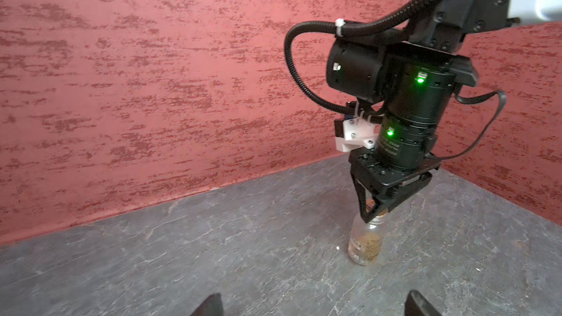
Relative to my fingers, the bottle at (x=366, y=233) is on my right.
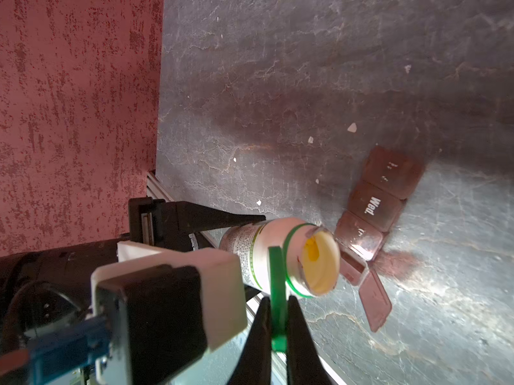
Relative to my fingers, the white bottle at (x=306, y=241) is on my right.
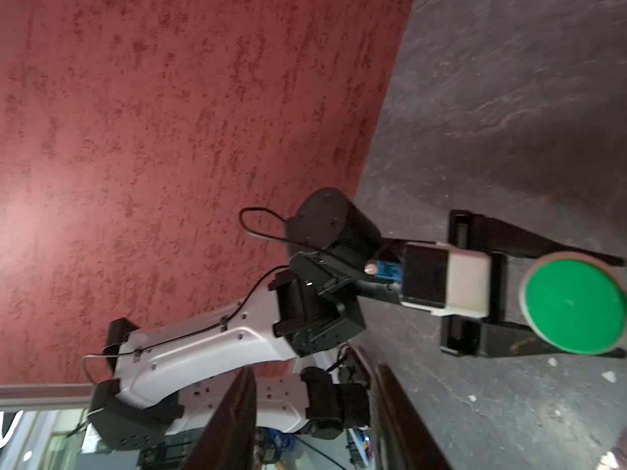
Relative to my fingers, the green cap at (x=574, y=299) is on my right.
